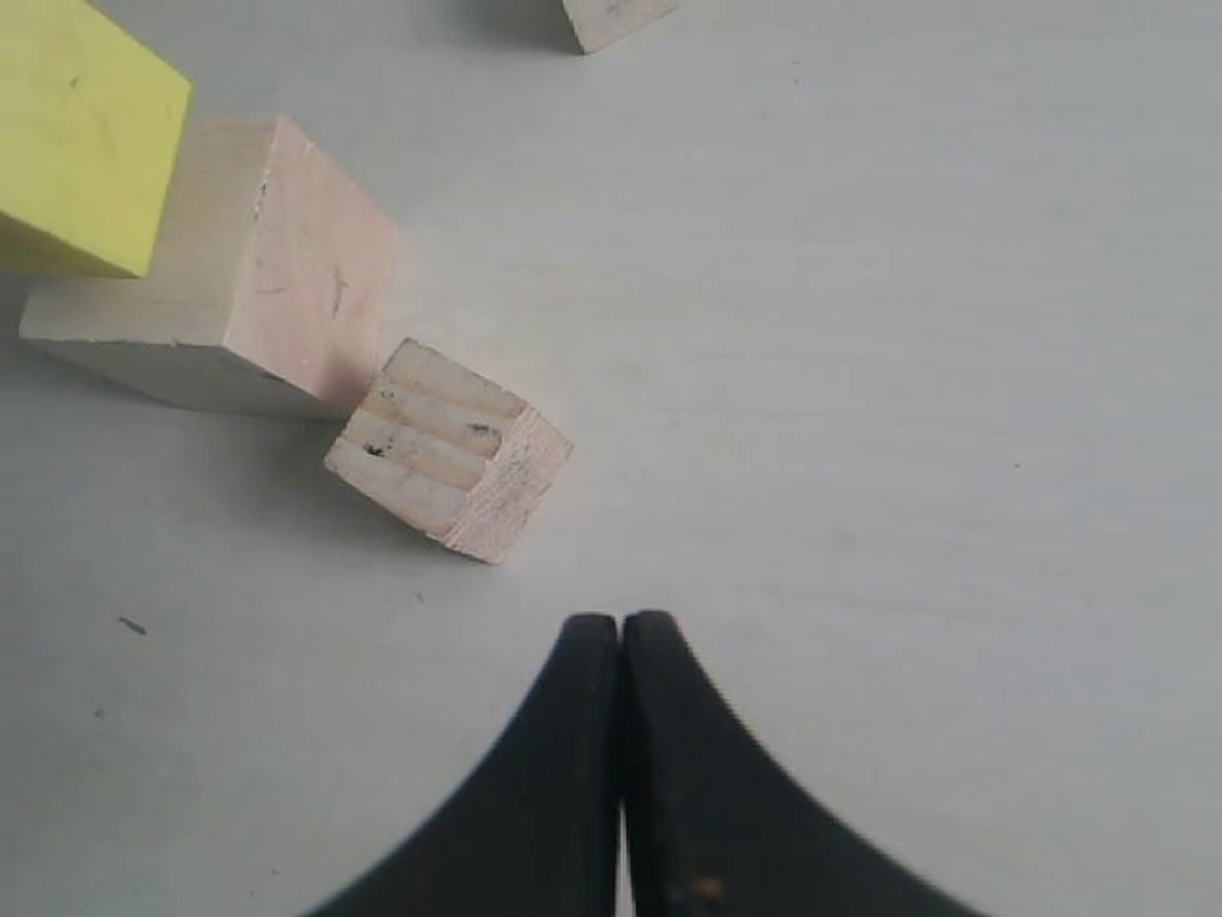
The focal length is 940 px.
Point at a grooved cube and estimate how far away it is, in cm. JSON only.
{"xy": [449, 449], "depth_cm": 28.5}
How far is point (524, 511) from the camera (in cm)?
31.9
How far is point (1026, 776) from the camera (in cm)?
26.4
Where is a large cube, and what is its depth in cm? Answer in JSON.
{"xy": [230, 270], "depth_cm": 28.6}
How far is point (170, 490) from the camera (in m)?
0.371
